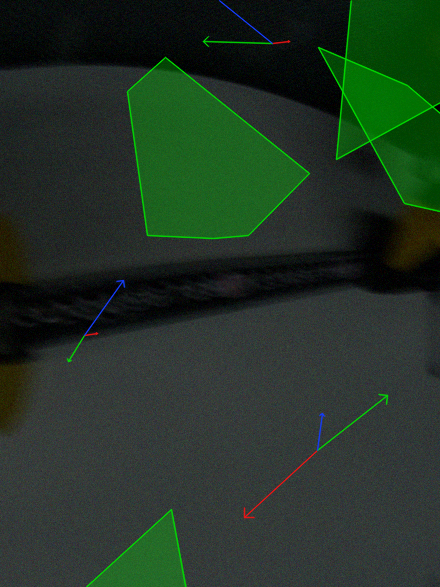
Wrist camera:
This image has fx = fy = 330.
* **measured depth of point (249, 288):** 0.165 m.
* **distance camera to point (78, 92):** 0.141 m.
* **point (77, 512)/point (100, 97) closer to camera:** Point (77, 512).
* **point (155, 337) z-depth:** 0.148 m.
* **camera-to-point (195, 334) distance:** 0.159 m.
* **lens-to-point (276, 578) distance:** 0.170 m.
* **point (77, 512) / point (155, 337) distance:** 0.094 m.
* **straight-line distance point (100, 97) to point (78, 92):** 0.013 m.
